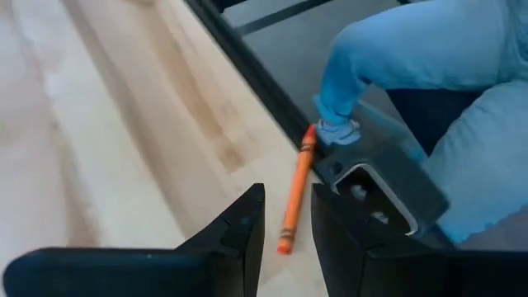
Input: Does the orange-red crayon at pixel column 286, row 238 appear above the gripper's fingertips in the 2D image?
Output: no
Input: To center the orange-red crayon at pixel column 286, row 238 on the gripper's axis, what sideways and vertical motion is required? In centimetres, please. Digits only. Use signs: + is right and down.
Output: [0.3, 5.1]
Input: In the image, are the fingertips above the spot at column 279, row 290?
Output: yes
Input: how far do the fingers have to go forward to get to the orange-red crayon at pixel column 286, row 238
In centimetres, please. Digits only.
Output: 3.9
